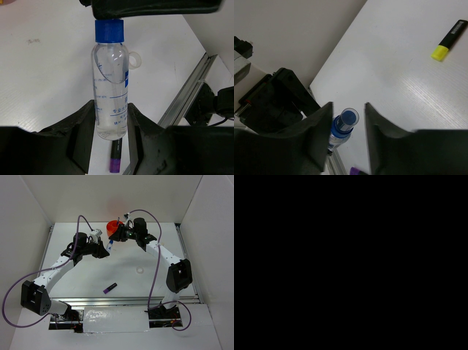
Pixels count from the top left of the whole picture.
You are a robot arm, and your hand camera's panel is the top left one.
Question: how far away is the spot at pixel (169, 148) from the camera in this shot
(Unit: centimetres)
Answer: Close to 3.7 centimetres.

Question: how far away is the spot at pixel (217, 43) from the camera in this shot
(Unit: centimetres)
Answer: Close to 64.0 centimetres.

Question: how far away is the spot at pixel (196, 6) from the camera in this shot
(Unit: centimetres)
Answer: Close to 9.0 centimetres.

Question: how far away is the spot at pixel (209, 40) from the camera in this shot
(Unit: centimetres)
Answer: Close to 65.2 centimetres.

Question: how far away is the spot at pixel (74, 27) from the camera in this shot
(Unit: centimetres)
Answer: Close to 37.5 centimetres.

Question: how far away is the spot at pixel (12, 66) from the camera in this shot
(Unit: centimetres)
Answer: Close to 29.7 centimetres.

